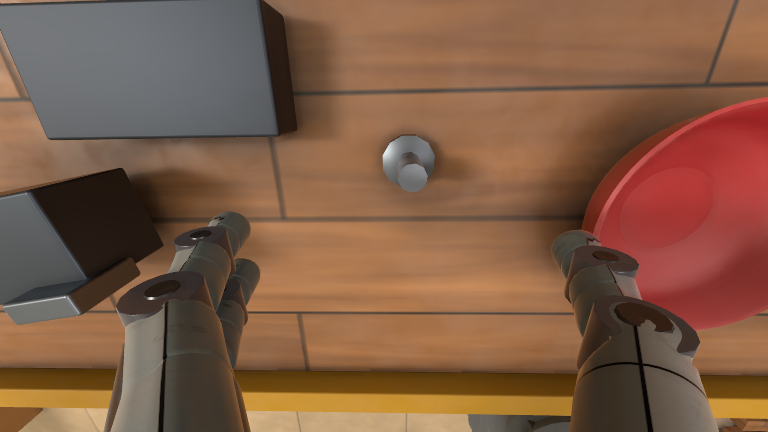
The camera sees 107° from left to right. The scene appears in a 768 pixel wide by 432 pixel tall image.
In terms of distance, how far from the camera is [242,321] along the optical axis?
4.07 inches

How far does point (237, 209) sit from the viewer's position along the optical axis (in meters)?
0.222

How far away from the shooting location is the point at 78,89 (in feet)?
0.522

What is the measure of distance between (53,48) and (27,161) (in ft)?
0.387

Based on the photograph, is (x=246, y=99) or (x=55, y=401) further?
(x=55, y=401)

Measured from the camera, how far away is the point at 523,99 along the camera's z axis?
18.8cm

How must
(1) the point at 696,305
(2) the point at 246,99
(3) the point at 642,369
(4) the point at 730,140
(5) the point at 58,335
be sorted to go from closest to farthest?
(3) the point at 642,369
(2) the point at 246,99
(4) the point at 730,140
(1) the point at 696,305
(5) the point at 58,335

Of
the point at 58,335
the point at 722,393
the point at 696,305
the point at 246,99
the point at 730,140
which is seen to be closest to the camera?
the point at 246,99

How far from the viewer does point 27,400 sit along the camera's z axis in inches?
10.76

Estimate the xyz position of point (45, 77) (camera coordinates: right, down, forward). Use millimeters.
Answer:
(-185, -76, 157)

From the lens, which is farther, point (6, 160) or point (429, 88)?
point (6, 160)

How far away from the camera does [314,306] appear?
0.254m

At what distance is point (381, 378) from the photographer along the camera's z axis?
27.3cm

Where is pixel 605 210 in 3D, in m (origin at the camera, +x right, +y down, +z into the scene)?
(0.128, -0.003, 0.166)

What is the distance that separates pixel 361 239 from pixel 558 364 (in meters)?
0.224

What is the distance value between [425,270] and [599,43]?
0.621ft

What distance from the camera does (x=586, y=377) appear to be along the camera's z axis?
0.203 ft

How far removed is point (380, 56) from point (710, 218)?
0.259m

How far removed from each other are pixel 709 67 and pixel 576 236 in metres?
0.171

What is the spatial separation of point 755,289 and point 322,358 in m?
0.333

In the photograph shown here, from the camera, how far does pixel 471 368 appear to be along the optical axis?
276 mm

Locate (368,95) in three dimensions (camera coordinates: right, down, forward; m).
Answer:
(-0.010, -0.079, 0.189)

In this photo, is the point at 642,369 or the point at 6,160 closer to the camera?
the point at 642,369
